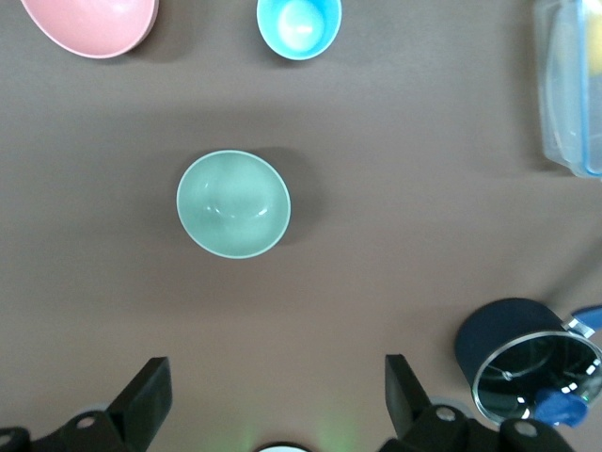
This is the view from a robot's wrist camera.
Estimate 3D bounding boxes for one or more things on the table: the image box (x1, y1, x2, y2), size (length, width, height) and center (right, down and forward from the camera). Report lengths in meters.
- mint green bowl: [177, 150, 291, 259], [0.133, 0.127, 0.048], [-0.081, -0.030, 0.459] m
- dark blue pot: [455, 299, 564, 387], [0.146, 0.051, 0.070], [0.276, 0.147, 0.508] m

